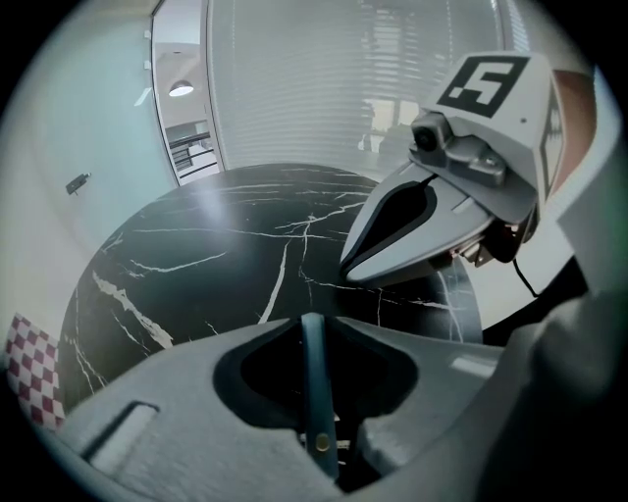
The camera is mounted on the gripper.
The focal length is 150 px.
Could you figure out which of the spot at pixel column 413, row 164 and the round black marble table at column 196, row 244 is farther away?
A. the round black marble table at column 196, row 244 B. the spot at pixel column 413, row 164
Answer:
A
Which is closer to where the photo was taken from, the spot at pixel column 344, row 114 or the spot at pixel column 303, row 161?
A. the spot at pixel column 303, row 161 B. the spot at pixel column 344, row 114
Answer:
B
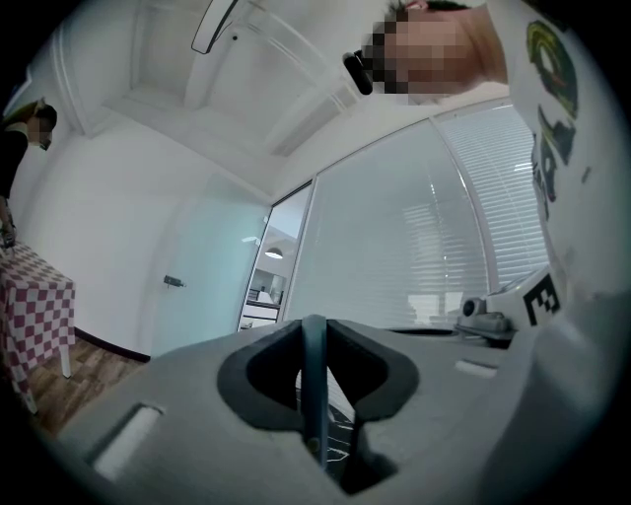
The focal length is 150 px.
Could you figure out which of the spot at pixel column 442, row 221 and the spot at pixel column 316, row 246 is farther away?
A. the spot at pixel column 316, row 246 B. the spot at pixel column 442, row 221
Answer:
A
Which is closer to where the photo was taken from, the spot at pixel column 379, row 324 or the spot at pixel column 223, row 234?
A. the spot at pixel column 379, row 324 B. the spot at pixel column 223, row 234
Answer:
A
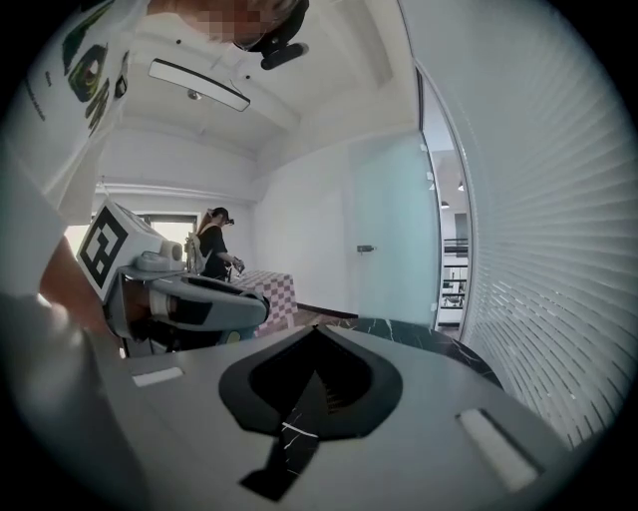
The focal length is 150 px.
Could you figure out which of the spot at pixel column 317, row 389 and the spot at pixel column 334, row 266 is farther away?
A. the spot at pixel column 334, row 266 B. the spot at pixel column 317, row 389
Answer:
A
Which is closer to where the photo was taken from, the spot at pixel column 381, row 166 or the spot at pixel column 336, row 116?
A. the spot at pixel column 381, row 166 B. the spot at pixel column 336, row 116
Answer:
A
